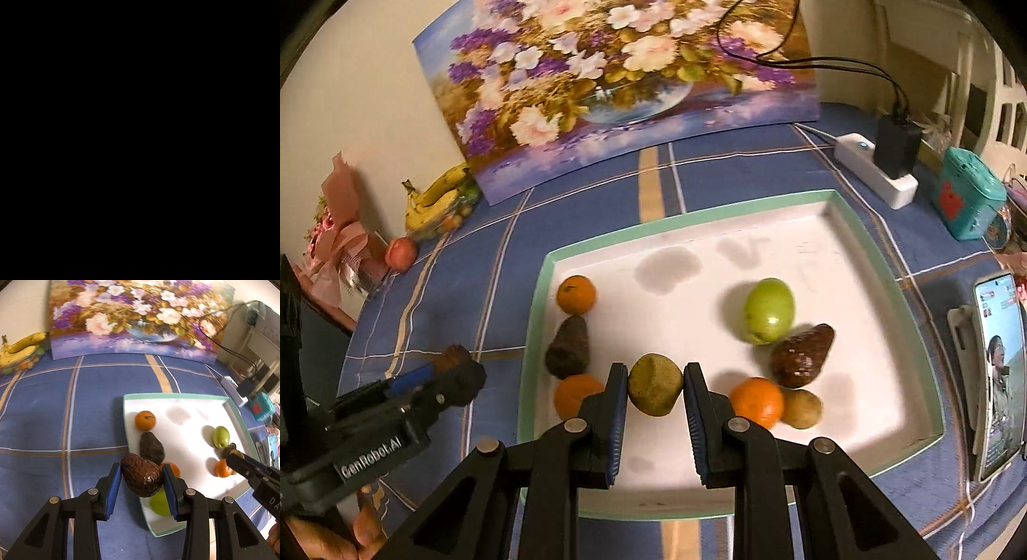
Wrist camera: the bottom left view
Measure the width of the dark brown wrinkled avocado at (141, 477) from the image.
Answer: 3.9 cm.
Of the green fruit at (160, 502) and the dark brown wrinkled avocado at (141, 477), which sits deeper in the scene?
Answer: The green fruit.
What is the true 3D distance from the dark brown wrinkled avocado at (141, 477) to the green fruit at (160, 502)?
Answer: 7.8 cm.
